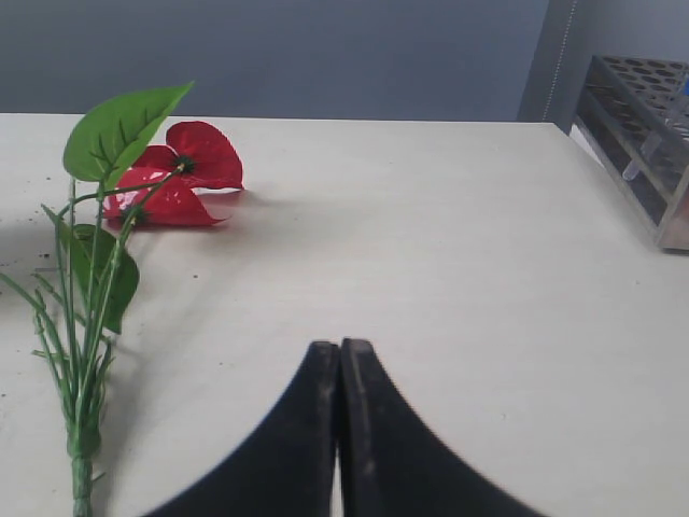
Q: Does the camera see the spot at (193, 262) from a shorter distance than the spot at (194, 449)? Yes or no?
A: No
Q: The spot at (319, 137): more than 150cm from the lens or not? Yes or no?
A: No
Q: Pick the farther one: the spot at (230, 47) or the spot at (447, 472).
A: spot at (230, 47)
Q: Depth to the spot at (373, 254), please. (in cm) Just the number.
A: 44.9
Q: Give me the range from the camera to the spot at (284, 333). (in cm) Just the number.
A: 36.9
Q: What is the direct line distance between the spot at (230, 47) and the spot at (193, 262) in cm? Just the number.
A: 59.3
